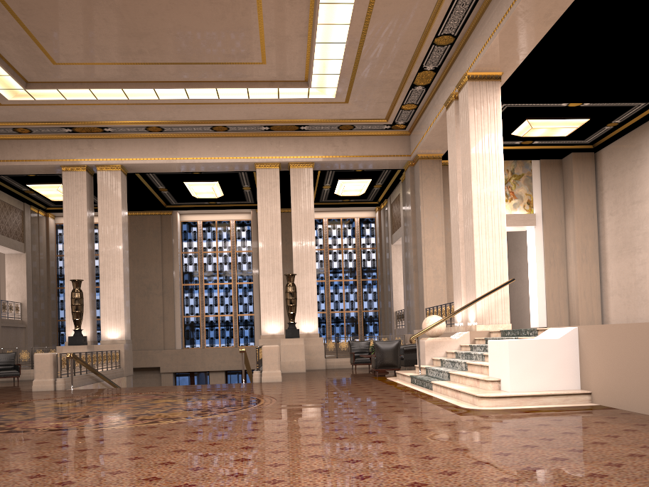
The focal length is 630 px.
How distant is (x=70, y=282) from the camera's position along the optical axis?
18.7m

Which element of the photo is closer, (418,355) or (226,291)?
(418,355)

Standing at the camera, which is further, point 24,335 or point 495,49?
point 24,335

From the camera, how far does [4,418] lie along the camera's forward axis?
8.18m

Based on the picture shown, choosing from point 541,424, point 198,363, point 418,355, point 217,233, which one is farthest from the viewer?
point 217,233

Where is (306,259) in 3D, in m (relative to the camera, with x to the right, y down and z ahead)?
(-0.57, 0.49, 19.30)

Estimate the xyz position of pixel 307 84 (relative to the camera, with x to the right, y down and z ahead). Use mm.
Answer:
(-430, -3983, 16538)

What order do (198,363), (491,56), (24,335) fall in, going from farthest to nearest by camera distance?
(198,363), (24,335), (491,56)

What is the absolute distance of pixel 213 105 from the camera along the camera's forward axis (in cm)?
1756

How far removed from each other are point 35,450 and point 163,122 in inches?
564

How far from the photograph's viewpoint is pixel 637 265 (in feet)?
56.3

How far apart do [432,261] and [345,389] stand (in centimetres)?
859

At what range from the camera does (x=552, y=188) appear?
20.1m

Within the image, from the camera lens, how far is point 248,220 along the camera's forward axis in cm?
2681

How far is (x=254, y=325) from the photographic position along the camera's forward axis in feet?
83.9

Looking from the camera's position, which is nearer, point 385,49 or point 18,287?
point 385,49

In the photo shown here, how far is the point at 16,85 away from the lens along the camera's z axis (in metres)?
15.9

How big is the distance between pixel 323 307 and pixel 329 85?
12.0 metres

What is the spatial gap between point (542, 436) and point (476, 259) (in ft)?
26.2

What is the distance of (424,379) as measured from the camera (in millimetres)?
10664

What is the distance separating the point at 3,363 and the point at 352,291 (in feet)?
45.4

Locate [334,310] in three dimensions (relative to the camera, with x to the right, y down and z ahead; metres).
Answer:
(0.42, 2.83, 26.45)

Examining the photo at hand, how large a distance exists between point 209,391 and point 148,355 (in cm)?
1420
